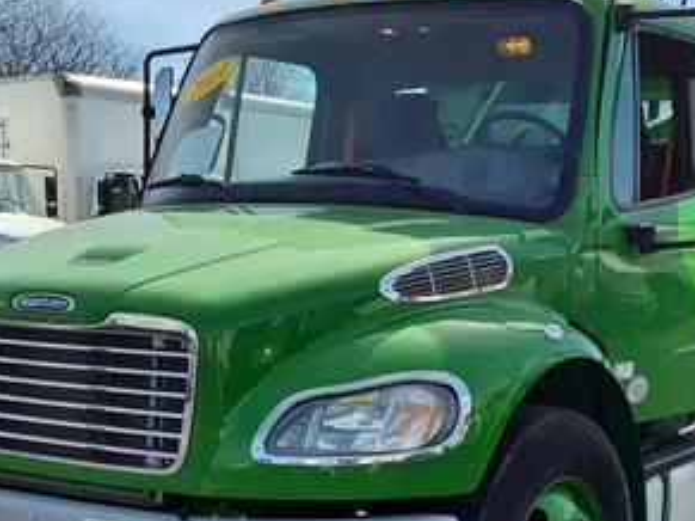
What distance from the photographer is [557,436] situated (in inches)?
156

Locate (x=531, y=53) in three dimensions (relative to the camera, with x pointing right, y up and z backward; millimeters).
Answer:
(653, 733, -4633)

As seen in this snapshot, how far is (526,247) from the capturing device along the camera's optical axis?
13.8 feet

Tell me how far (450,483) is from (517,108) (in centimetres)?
156

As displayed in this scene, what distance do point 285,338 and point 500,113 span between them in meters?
1.43

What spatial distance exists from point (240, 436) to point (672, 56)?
8.10 ft

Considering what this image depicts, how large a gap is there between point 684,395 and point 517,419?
1377 millimetres

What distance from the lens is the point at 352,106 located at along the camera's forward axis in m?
4.90

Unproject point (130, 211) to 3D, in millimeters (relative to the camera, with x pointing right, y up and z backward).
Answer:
(-826, 183, -5210)

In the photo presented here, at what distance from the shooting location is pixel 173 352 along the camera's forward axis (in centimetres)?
359

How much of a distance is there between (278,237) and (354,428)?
825mm

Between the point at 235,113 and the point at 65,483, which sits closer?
the point at 65,483

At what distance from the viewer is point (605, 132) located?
178 inches

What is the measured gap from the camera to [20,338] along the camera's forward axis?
3.94 meters

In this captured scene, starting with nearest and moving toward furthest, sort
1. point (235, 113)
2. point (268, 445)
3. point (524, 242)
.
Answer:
1. point (268, 445)
2. point (524, 242)
3. point (235, 113)

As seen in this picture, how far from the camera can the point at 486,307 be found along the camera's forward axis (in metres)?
3.95

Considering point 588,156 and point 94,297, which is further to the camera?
point 588,156

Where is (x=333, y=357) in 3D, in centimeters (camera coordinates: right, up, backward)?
(-4, -27, -359)

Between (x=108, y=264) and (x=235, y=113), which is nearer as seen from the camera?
(x=108, y=264)

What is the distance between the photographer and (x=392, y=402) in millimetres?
3545

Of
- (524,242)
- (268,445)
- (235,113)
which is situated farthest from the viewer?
(235,113)

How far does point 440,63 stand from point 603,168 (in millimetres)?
713

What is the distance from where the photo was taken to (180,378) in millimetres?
3578
